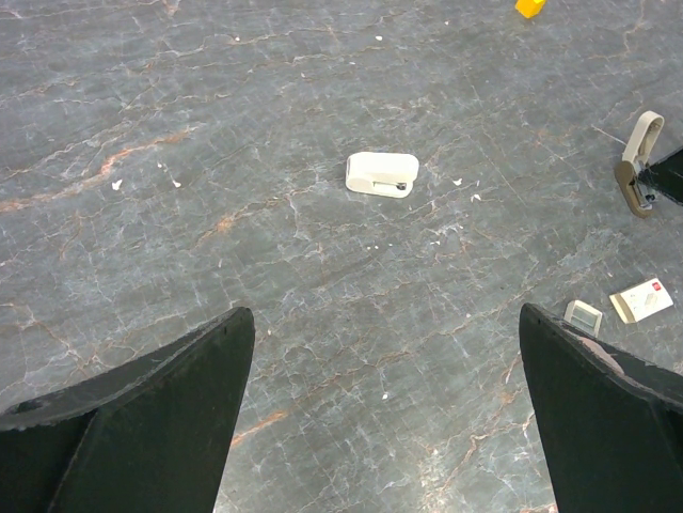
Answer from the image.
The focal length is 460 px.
distance camera pixel <560, 265> I'd estimate 0.443 m.
Guess how far pixel <104, 296> is from the lens. The depth is 0.375 m.
Please determine whether pixel <408, 452> is closer to the camera than pixel <519, 193>. Write 1 for yes and 0 for no. 1
From where the camera sits, does pixel <585, 125> lie nearer than pixel <355, 433>? Write 1 for yes and 0 for no. 0
What's the distance to pixel <2, 341> from the camera position? Roughly 0.354 m.
